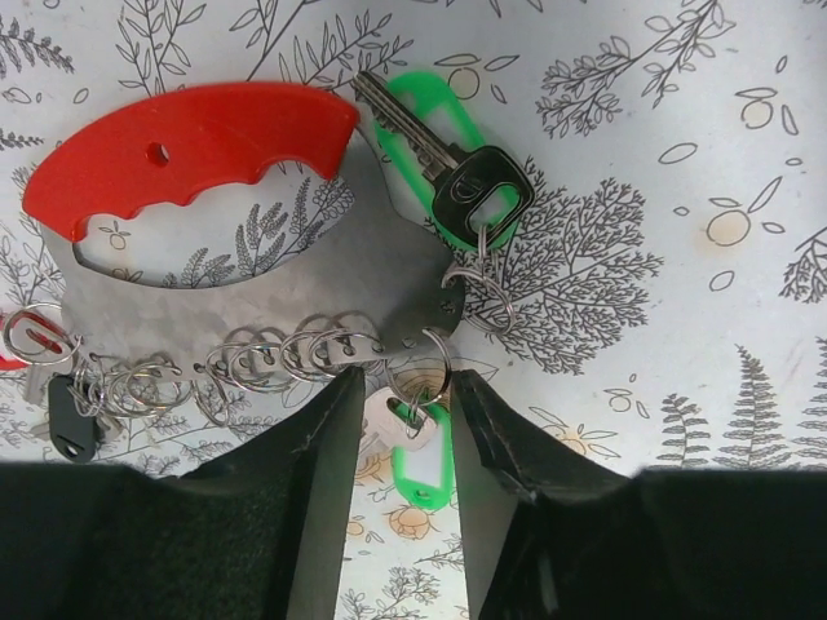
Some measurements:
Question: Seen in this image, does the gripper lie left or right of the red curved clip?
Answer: Right

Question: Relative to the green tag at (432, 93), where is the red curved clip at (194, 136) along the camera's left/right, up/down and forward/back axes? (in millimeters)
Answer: Left by 63 millimeters, down by 5 millimeters, forward by 14 millimeters

